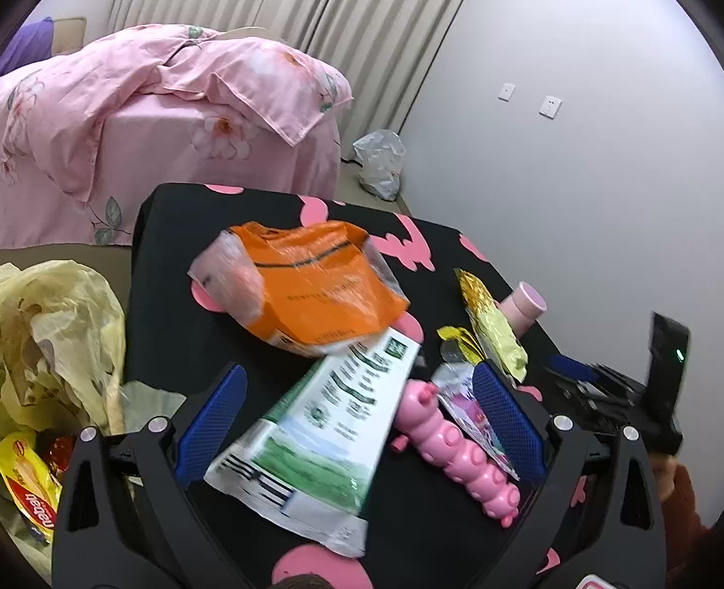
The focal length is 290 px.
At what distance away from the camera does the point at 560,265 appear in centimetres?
70.5

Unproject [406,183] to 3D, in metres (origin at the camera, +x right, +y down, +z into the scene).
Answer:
(0.296, -0.734, 1.778)

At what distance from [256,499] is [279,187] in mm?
404

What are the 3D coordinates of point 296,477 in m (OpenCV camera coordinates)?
(-0.029, 0.083, 0.107)

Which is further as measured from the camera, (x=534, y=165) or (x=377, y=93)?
(x=377, y=93)

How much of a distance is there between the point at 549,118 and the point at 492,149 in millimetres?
332

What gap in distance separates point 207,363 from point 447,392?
166 mm

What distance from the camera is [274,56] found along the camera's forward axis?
28.6 cm

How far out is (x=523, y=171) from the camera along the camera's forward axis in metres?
0.860

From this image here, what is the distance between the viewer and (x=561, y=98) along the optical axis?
63.5 centimetres

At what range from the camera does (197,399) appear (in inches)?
3.07

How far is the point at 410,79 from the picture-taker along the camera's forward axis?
169.2cm

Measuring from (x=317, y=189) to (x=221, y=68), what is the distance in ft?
0.921

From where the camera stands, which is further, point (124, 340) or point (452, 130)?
point (452, 130)

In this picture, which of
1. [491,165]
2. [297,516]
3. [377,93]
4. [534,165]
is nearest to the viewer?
[297,516]

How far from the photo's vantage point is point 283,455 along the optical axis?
11.2cm

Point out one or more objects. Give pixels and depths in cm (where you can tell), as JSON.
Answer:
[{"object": "black table", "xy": [176, 270], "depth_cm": 19.0}, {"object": "white-and-green carton wrapper", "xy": [324, 428], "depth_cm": 13.1}, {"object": "pink caterpillar toy", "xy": [458, 451], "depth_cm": 16.0}, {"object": "white bag", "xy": [380, 159], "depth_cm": 164.3}, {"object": "yellow plastic bag", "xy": [52, 335]}, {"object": "crumpled orange wrapper", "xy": [306, 289], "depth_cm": 18.5}]

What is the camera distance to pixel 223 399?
0.086 meters
